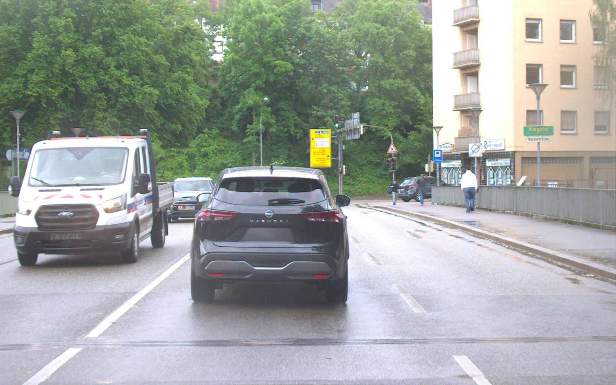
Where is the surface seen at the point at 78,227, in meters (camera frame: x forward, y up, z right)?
(18.42, -0.65, -3.82)

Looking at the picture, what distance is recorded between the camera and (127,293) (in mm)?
13747

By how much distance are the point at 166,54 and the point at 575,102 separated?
26.0m

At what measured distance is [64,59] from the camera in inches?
2560

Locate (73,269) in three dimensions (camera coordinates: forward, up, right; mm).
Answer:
(17598, -1286, -3727)

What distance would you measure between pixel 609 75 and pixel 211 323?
55.8 metres

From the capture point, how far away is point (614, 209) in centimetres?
2724

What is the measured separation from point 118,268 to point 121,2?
53.4 metres

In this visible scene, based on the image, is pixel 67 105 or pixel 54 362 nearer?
pixel 54 362

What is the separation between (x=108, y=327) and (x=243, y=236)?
1.83 metres

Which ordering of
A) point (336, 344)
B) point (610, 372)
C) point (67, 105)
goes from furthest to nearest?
1. point (67, 105)
2. point (336, 344)
3. point (610, 372)

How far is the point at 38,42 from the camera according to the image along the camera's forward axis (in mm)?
71141

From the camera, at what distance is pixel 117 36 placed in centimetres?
7033

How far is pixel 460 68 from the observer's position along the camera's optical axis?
7604 centimetres

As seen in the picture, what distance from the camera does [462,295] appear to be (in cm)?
1404

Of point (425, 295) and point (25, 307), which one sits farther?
point (425, 295)

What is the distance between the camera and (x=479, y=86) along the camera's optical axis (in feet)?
245

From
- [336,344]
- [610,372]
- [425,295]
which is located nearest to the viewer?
[610,372]

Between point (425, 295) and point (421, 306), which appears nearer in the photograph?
point (421, 306)

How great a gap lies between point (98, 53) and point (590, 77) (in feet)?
101

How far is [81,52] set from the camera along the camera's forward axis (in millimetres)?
64877

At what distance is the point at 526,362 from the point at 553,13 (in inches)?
2465

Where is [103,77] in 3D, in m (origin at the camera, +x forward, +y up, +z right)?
(66.08, 6.61, -12.17)
